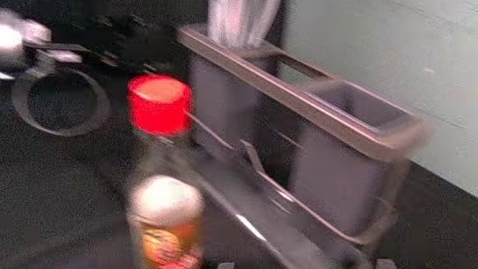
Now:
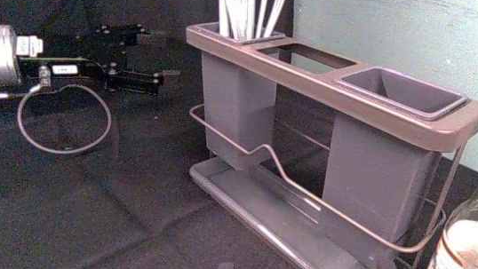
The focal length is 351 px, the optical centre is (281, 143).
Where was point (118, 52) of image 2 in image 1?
[117, 43]
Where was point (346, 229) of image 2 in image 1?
[309, 219]
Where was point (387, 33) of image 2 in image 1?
[374, 37]
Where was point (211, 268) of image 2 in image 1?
hidden
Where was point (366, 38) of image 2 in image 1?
[354, 40]
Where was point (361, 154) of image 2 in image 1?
[324, 157]
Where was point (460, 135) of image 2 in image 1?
[402, 148]
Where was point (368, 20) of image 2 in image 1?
[356, 24]
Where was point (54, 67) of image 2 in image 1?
[59, 56]
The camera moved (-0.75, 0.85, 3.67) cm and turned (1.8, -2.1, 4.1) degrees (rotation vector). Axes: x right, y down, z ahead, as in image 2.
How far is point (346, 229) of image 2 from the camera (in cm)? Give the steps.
Match in image 1: (309, 219)
Lens distortion: small
Without the rotation = (309, 219) rotated by (-1.8, 2.1, -4.1) degrees = (328, 228)
Shift in x = 328 - 346 = -18 px
Pixels from centre = 328 - 281 = 47 px
Depth = (focal length * move right - pixels from centre * move ahead) / shift = (351 * (-0.75) - 47 * 3.67) / (-18) = (-263.25 - 172.49) / (-18) = -435.74 / (-18) = 24.2 cm
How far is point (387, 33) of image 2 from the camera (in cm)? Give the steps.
Match in image 1: (374, 37)
Lens distortion: small
Without the rotation = (374, 37) rotated by (-1.8, 2.1, -4.1) degrees = (379, 41)
Shift in x = 379 - 387 = -8 px, too small to triangulate
Estimated depth ≈ 77.4 cm
